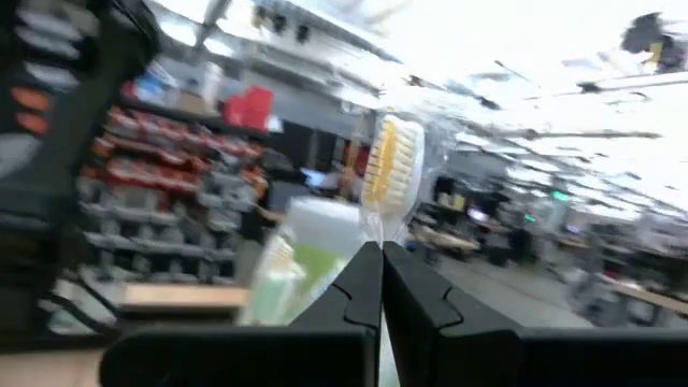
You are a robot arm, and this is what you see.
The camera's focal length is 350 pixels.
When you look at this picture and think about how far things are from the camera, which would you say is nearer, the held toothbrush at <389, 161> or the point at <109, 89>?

the held toothbrush at <389, 161>

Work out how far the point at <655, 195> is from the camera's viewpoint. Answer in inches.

175.1 in

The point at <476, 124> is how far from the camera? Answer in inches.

201.9 in

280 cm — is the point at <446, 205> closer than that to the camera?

no

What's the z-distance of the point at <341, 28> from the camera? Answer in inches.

157.2 in

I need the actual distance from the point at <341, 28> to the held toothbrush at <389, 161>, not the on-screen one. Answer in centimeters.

432.5 cm

